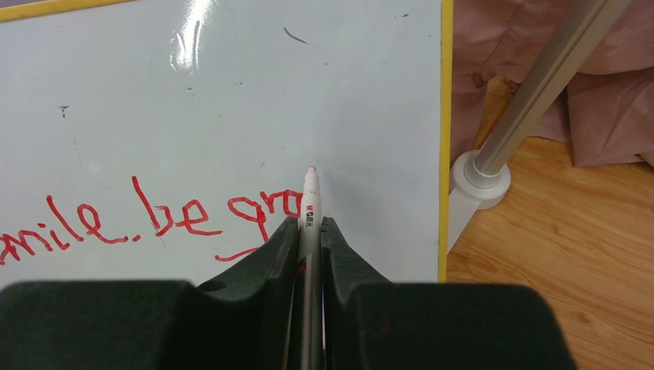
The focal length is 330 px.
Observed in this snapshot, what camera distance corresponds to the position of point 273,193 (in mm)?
213

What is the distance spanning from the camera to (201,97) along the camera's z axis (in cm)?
18.3

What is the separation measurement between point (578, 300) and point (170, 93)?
37.5 centimetres

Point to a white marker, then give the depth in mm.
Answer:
[310,202], 157 mm

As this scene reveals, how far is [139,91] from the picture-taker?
0.179 metres

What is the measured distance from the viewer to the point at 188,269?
0.236 m

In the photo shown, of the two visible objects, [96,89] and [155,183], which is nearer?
[96,89]

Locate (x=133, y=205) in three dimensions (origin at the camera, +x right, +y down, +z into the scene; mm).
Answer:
(-121, 14, 210)

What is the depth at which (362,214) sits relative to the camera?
223 millimetres

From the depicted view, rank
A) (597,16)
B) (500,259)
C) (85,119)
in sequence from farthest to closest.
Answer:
(500,259), (85,119), (597,16)

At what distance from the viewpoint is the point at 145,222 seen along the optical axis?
0.217 meters

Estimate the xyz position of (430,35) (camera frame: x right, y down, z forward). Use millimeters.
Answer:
(58, -80, 178)

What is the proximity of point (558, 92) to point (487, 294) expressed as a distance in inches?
9.11

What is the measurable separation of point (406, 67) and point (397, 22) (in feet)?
0.078

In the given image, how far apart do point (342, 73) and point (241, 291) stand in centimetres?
14.4

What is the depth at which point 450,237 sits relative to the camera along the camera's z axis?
0.324 metres

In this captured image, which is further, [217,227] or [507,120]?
[507,120]

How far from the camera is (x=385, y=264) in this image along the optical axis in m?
0.242
